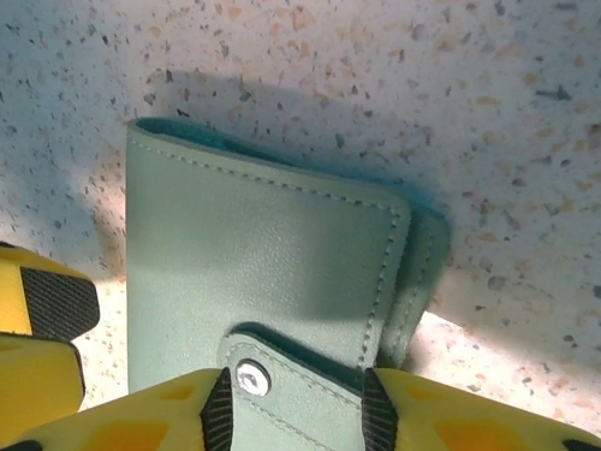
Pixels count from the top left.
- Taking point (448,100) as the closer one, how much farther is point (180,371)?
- about 4.1 centimeters
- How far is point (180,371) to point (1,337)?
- about 5.1 centimeters
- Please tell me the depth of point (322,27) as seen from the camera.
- about 9.7 centimeters
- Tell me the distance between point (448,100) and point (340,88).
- about 2.3 centimeters
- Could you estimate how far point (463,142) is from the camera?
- about 9.2 centimeters
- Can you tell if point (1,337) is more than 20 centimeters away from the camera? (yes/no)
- no
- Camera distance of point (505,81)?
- about 8.5 centimeters
